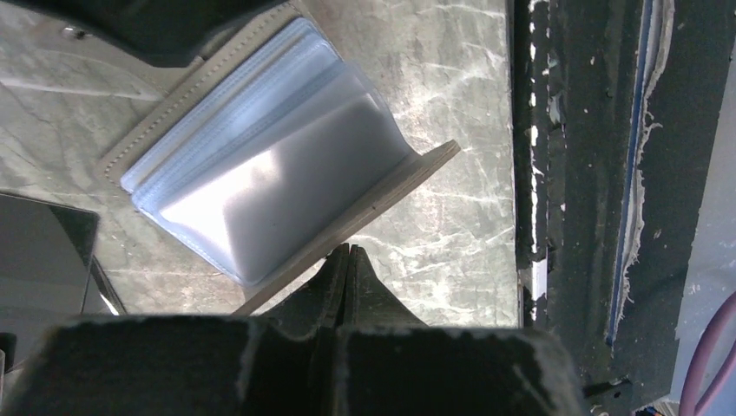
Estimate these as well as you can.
(1) Along the gripper's pointing direction, would the card holder at (299, 28) lie beyond a 8cm advance?
Solution: no
(2) Relative to my gripper, is the card holder at (299, 28) on the left or the right?
Solution: Left, no doubt.
